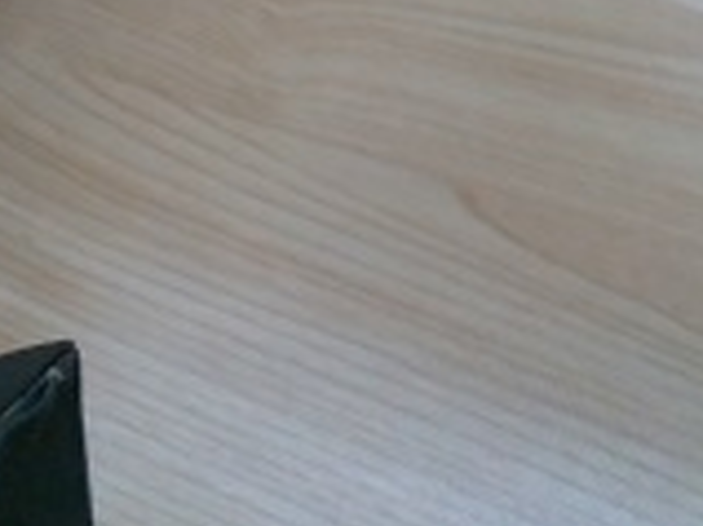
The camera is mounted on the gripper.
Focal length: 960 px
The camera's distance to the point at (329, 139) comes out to 18.2 cm.
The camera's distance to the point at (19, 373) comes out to 8.8 cm.
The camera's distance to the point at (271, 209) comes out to 17.6 cm.
